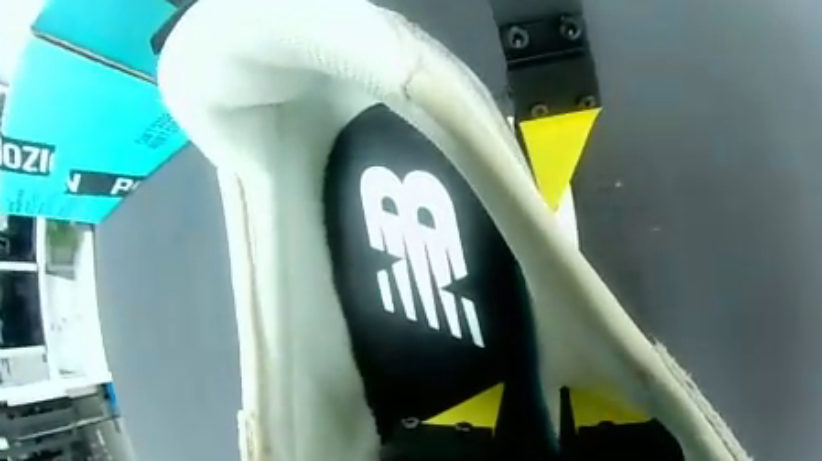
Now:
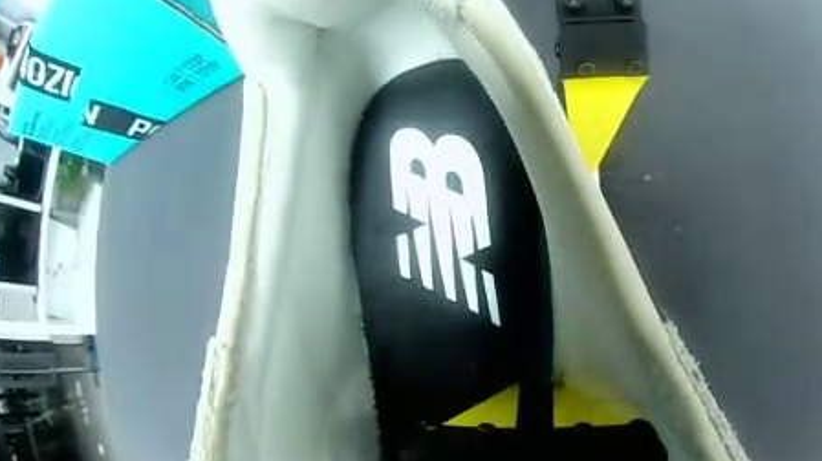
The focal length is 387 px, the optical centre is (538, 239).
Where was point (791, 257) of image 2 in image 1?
[766, 242]
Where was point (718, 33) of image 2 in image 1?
[675, 26]
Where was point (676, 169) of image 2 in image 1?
[644, 172]
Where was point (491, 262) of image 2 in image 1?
[470, 290]
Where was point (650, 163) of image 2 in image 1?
[618, 171]
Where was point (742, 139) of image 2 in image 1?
[707, 133]
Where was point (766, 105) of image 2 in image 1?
[729, 94]
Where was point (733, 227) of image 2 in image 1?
[705, 222]
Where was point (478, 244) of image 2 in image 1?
[455, 274]
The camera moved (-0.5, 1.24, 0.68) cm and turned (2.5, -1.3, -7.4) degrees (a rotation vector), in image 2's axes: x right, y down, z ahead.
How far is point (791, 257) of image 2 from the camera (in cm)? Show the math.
In image 1: (766, 242)
Lens distortion: too large to triangulate
Estimated depth ≈ 12.9 cm
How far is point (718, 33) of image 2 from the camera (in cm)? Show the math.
In image 1: (675, 26)
Lens distortion: too large to triangulate
Estimated depth ≈ 14.4 cm
